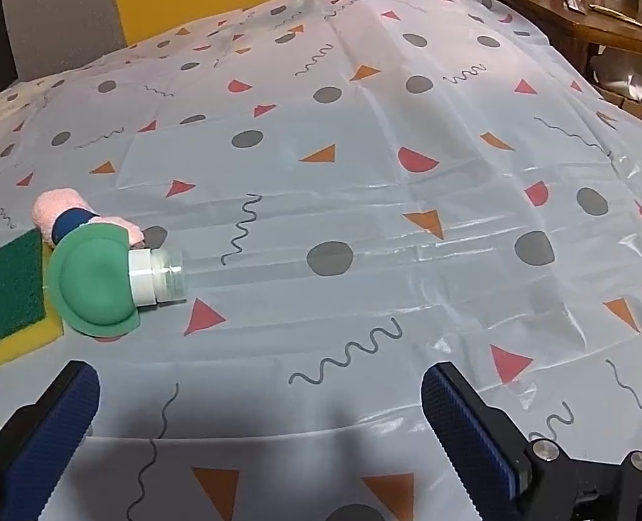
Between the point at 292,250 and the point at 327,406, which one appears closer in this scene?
the point at 327,406

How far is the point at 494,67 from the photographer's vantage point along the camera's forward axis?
381 millimetres

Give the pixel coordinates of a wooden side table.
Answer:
[586,22]

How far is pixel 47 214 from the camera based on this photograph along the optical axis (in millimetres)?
255

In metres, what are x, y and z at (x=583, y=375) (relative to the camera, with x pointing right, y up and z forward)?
(0.155, -0.066, 0.187)

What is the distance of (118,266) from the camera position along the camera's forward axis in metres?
0.213

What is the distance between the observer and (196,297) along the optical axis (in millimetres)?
245

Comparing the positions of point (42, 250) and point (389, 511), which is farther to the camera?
point (42, 250)

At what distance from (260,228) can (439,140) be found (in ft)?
0.555

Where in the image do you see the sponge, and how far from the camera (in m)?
[11, 288], 0.219 m

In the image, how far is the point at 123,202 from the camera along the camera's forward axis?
313 mm

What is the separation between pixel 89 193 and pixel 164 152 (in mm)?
84

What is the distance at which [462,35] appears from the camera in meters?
0.423

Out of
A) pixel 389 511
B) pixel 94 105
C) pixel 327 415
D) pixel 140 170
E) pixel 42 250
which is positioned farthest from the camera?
pixel 94 105

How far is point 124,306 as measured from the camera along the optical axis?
21.7cm

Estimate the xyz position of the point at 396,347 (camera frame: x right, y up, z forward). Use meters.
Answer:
(0.042, -0.048, 0.214)

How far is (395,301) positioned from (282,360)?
7.5cm

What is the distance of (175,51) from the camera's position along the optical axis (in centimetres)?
61.4

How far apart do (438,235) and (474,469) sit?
19.7 cm
